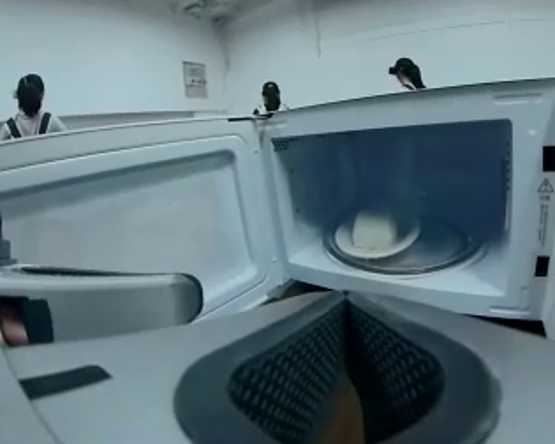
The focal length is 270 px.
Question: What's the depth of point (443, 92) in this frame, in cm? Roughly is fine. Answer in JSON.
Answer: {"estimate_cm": 18}

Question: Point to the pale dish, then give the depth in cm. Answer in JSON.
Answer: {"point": [372, 236], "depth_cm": 35}

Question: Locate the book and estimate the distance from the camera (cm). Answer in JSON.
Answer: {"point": null, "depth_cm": null}

